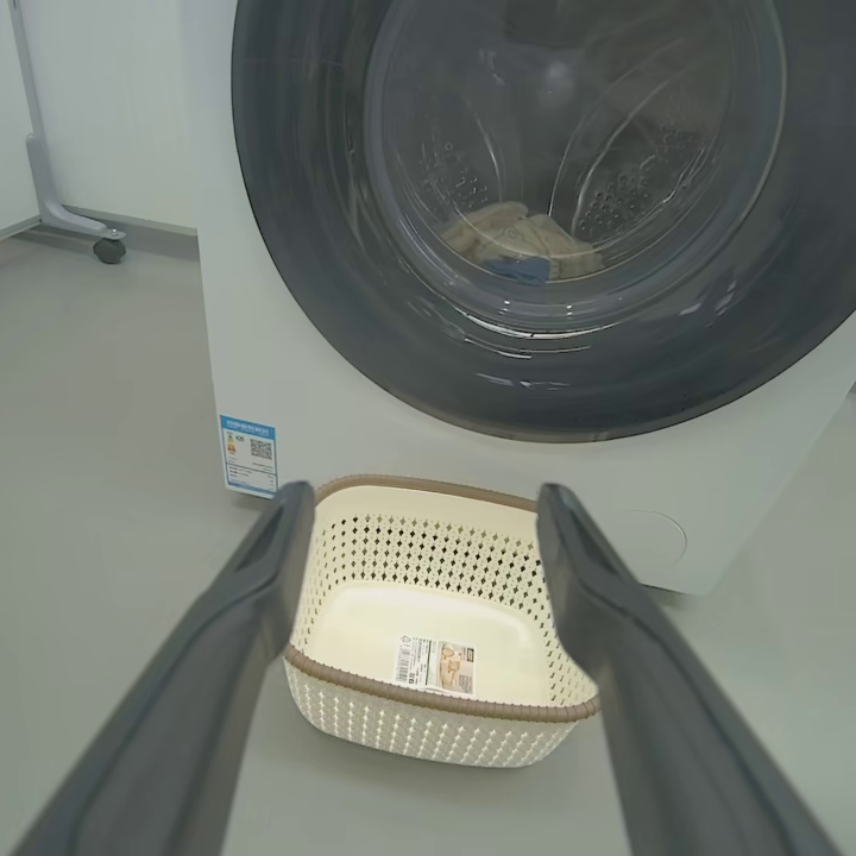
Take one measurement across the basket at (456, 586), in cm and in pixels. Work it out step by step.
True span ≈ 23.6 cm
Opposite edges: (428, 758), (473, 488)
Span in the image = √((473 − 428)² + (758 − 488)²) = 274 px
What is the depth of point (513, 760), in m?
0.459
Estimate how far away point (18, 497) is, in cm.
68.5
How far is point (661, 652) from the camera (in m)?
0.069
